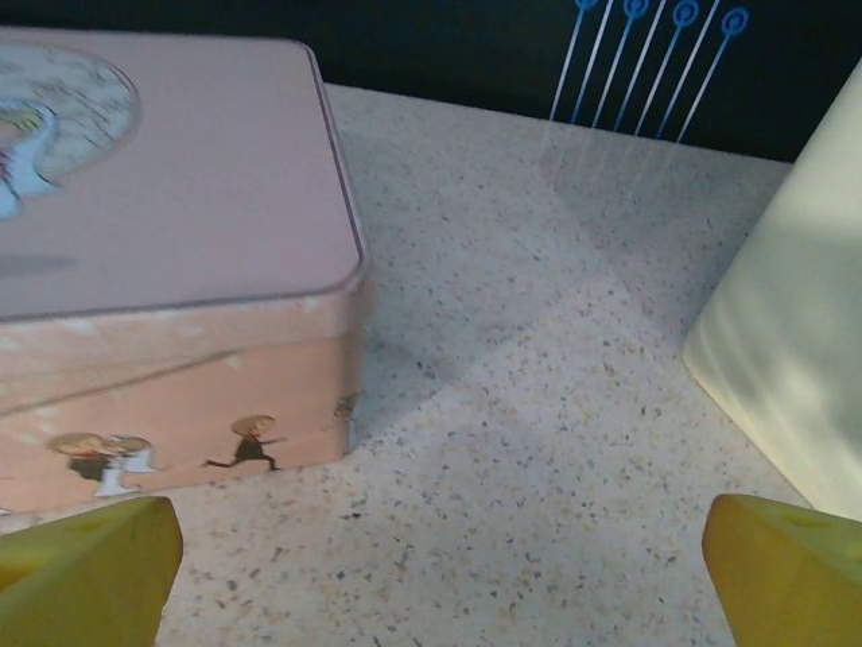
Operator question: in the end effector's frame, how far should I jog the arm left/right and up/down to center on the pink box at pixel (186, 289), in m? 0.061 m to the left; 0.025 m up
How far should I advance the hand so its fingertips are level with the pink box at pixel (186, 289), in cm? ~5.0 cm
